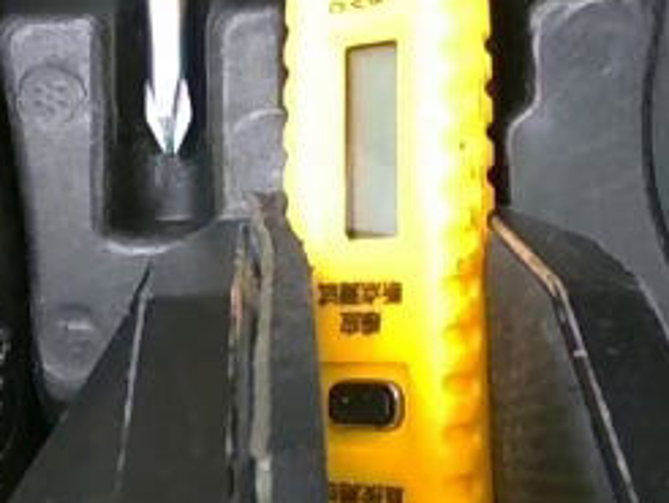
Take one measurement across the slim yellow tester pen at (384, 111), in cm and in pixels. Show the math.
Real size ~ 1.8 cm
Edge pixels: (288, 113), (494, 109)
Size in the image = sqrt((494 - 288)**2 + (113 - 109)**2) = 206 px
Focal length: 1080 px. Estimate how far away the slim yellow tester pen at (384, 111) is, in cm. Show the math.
Depth = focal length * real size / size in the image = 1080 * 1.8 / 206 = 9.4 cm
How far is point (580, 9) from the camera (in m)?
0.106
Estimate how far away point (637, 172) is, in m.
0.105
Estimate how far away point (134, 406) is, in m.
0.067
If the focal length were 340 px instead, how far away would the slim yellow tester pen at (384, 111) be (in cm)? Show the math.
Depth = focal length * real size / size in the image = 340 * 1.8 / 206 = 3.0 cm
